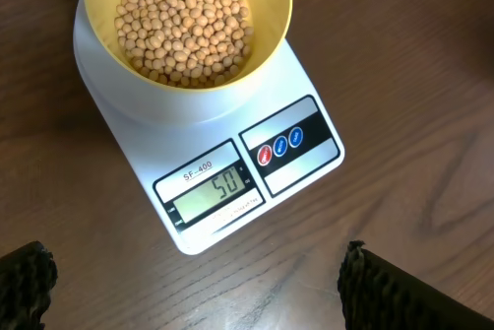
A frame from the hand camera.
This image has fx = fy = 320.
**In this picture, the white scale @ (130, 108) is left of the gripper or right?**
left

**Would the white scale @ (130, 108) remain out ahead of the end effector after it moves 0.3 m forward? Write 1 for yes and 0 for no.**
0

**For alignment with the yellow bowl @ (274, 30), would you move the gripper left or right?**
right

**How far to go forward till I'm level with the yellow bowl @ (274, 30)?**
0.139 m

